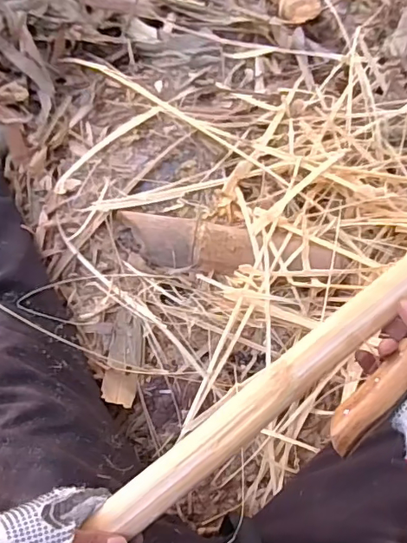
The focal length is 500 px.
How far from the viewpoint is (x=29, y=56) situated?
0.933 m

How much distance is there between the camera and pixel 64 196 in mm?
776

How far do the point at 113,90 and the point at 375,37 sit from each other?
490 millimetres

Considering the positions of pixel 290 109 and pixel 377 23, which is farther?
pixel 377 23

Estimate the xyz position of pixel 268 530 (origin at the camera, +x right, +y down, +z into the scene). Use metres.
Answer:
(0.070, 0.279, 0.487)

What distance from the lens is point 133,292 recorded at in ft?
2.302

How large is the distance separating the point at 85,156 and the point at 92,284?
204 mm

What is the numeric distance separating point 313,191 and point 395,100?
208 mm

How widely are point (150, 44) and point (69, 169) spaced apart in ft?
0.940

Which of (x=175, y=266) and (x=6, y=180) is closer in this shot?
(x=175, y=266)

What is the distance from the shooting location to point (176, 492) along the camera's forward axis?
0.406 m

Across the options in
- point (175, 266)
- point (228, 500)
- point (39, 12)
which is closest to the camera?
point (228, 500)

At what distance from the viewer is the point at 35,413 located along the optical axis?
0.531m

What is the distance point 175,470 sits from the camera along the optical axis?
16.02 inches

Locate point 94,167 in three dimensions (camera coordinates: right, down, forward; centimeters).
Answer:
(-15.7, -13.9, 79.5)

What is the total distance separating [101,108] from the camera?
0.901m

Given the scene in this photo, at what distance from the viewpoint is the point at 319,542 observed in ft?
1.550

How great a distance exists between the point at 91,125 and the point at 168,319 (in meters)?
0.350

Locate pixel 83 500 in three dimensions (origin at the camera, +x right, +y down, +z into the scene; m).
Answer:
(-0.103, 0.197, 0.399)

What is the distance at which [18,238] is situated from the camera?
28.24 inches

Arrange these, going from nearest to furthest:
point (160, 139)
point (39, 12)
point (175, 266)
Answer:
point (175, 266) → point (160, 139) → point (39, 12)

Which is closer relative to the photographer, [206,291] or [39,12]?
[206,291]

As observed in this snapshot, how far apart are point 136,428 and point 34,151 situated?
0.466 m
